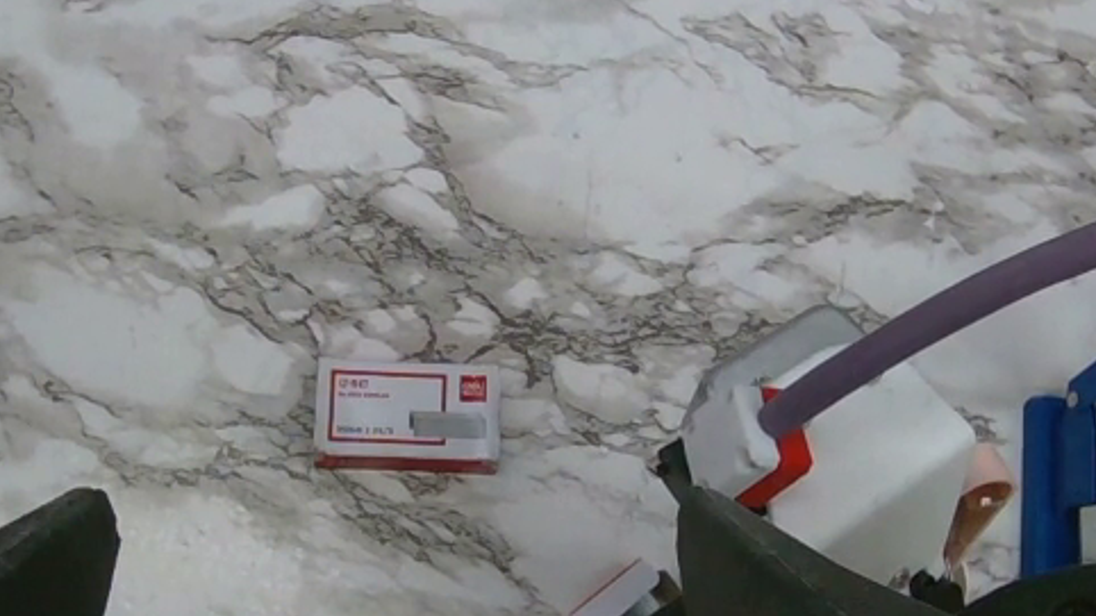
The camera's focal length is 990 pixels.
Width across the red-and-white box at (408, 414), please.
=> 3.9 cm.
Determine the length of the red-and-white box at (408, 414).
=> 6.6 cm.
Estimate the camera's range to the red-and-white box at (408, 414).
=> 36.2 cm.
